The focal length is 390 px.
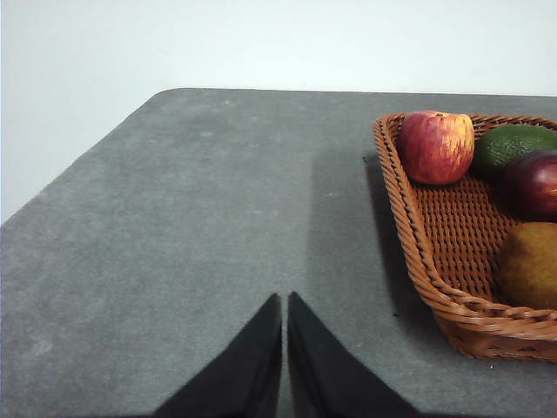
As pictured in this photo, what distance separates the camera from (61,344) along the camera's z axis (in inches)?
9.79

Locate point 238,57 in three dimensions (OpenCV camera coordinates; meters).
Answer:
(-0.079, -0.261, 0.682)

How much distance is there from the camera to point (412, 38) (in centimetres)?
65.2

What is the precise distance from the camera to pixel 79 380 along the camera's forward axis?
0.228 metres

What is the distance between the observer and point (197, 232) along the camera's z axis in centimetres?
34.8

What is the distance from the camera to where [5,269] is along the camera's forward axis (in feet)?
1.008

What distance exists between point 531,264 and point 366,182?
0.206m

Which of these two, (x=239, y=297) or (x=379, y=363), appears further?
(x=239, y=297)

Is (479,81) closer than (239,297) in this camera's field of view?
No

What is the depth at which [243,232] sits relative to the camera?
348 millimetres

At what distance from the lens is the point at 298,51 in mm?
672

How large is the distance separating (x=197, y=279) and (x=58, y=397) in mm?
111

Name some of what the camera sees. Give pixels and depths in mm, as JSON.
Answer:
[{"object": "green fruit", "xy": [513, 144], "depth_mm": 370}, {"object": "brown oval fruit", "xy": [529, 264], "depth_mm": 238}, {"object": "wicker basket", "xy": [426, 260], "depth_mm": 225}]

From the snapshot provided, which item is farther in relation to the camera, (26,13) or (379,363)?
(26,13)

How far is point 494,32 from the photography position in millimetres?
641

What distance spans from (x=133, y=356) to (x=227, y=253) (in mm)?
108

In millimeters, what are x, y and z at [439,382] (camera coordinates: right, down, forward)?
(89, 100, 229)

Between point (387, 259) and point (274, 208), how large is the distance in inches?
4.71
